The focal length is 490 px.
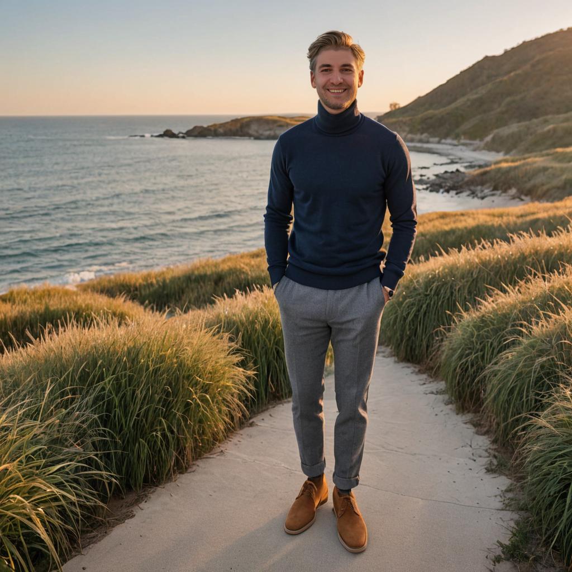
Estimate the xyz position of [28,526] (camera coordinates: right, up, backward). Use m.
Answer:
(-1.29, -1.21, -2.47)

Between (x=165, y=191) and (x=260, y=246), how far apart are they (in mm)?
24063

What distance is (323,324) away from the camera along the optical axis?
281 centimetres

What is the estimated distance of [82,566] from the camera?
271 cm

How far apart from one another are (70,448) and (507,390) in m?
3.01

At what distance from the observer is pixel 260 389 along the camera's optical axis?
491cm

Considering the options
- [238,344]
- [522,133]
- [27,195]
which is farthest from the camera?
[522,133]

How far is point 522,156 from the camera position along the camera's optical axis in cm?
3950

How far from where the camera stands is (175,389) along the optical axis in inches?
143

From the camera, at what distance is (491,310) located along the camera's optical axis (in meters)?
4.78

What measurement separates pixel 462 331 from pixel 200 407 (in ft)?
8.56

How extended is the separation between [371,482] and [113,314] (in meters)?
5.73

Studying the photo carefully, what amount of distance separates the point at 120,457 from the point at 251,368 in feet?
5.93

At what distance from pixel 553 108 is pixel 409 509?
86812 millimetres

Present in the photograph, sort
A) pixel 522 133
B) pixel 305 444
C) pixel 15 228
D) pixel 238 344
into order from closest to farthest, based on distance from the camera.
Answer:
1. pixel 305 444
2. pixel 238 344
3. pixel 15 228
4. pixel 522 133

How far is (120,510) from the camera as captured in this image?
3180mm

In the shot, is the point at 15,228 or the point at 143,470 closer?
the point at 143,470

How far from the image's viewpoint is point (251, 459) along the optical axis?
12.7ft

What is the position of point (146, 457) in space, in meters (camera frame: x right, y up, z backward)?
(-0.95, -1.17, -3.36)

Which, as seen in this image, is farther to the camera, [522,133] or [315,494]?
[522,133]

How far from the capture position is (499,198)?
93.9 ft

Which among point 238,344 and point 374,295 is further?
point 238,344

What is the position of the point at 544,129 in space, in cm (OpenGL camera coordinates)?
(2612, 1584, -4975)
